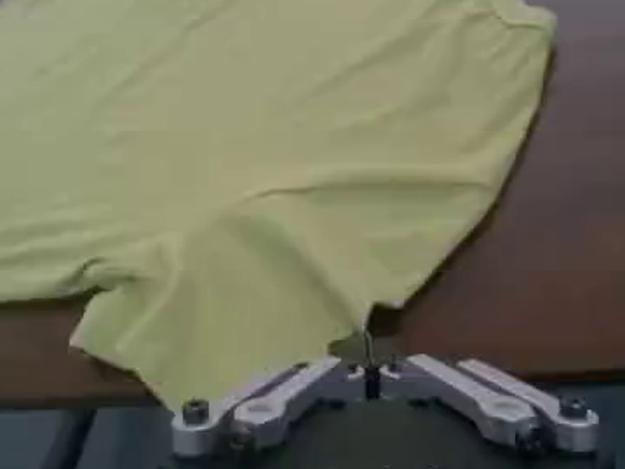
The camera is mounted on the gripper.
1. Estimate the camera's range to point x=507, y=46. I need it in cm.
33.6 cm
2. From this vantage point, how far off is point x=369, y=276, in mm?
258 mm
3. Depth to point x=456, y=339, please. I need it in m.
0.234 m
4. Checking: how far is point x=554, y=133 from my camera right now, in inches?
11.3 in
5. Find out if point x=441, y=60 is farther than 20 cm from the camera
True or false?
true
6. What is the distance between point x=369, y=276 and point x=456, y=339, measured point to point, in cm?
4.8 cm
